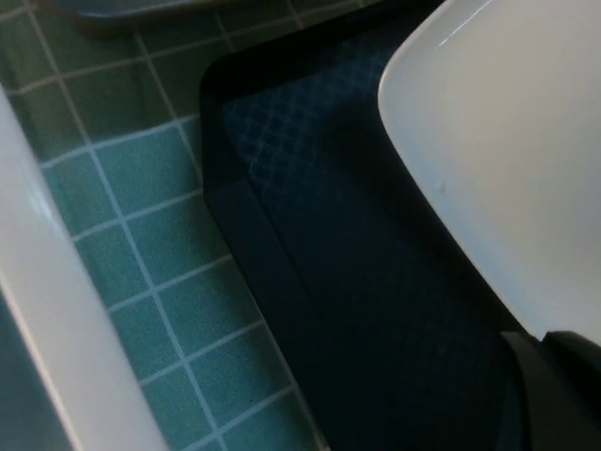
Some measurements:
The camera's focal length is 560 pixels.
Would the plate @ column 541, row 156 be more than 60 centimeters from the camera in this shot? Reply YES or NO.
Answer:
NO
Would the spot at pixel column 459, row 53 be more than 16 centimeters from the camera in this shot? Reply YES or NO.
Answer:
YES
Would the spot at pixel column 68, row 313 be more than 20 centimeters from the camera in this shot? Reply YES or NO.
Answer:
NO
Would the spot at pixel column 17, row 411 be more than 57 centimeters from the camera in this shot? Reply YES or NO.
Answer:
NO
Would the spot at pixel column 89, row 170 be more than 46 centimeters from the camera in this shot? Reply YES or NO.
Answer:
NO
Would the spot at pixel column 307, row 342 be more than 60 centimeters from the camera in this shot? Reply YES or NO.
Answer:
NO
